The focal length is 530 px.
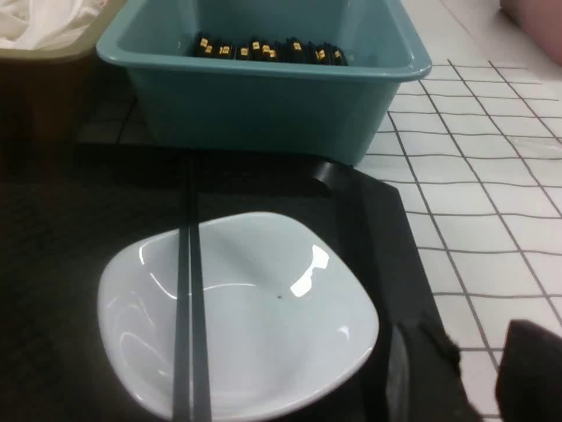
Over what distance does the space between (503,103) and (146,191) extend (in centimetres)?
36.5

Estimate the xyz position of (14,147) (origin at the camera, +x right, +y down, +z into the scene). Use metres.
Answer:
(-0.203, -0.048, 0.404)

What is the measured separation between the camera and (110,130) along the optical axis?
43.8 centimetres

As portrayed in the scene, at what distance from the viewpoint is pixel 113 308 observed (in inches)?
9.92

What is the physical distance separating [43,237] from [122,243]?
0.050 meters

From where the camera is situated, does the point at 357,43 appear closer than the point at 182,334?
No

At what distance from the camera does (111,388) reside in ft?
0.818

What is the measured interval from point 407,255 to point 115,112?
0.962ft

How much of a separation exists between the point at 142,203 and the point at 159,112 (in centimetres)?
7.2

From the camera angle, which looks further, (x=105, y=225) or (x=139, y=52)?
(x=139, y=52)

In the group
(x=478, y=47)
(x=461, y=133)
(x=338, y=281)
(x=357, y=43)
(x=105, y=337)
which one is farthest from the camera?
(x=478, y=47)

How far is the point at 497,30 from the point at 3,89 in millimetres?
604

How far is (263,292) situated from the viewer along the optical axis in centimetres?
29.9

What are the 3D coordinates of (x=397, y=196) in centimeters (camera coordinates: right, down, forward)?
(7.5, -1.0, 34.1)

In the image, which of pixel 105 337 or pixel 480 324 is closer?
pixel 105 337

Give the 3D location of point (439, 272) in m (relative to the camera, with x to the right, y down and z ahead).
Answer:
(0.099, 0.038, 0.333)

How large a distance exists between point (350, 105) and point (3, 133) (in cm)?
26.3

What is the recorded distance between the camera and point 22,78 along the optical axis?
360mm

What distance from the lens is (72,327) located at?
277 millimetres

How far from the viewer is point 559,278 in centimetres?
33.6

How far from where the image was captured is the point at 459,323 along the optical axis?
301mm

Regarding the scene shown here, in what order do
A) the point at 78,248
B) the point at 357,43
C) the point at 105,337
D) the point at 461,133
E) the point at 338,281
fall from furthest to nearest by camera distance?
the point at 357,43 → the point at 461,133 → the point at 78,248 → the point at 338,281 → the point at 105,337

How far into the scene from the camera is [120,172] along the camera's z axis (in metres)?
0.391
